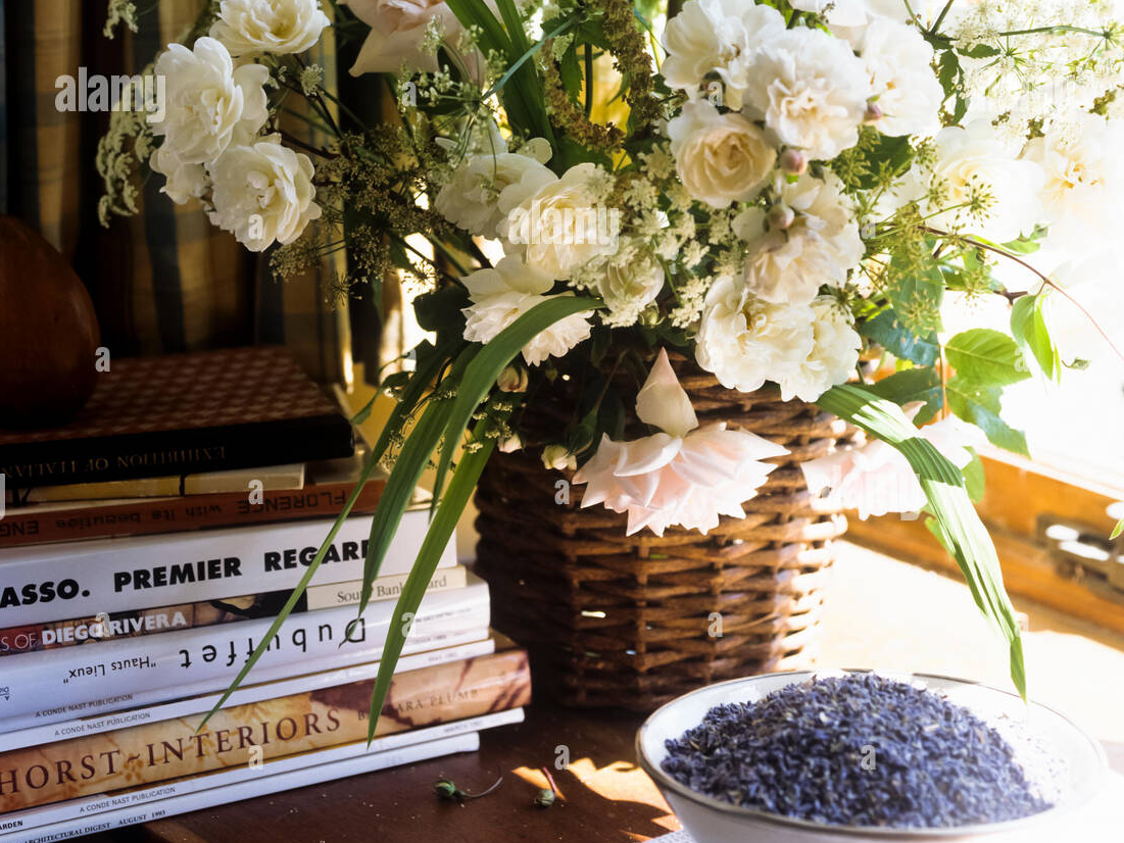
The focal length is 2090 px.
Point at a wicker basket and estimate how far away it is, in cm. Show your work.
Position in the image: (652, 580)
Opposite edges: (491, 596), (842, 531)
Span in the image = sqrt((842 - 491)^2 + (596 - 531)^2) = 357 px
Physical span: about 17.3 cm
Distance = focal length * physical span / span in the image = 2090 * 17.3 / 357 = 101.3 cm
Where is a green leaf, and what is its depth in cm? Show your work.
Position in the image: (468, 465)
Opposite edges: (370, 734), (553, 296)
Span in the image = sqrt((553 - 370)^2 + (734 - 296)^2) = 475 px
Physical span: about 19.5 cm
Distance = focal length * physical span / span in the image = 2090 * 19.5 / 475 = 85.8 cm
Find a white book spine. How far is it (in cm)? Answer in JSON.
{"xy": [204, 782], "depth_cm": 96.0}
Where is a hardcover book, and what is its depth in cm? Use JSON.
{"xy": [215, 740], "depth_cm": 96.2}
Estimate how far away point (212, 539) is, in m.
0.975
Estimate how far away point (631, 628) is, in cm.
101.1
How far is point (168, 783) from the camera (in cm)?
95.4
